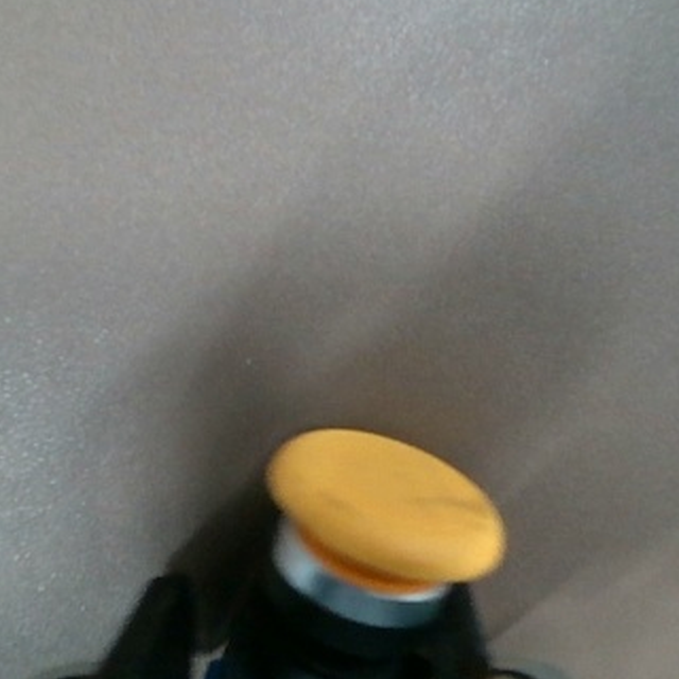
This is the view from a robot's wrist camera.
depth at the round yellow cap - 12.2 centimetres
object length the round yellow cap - 3.9 centimetres
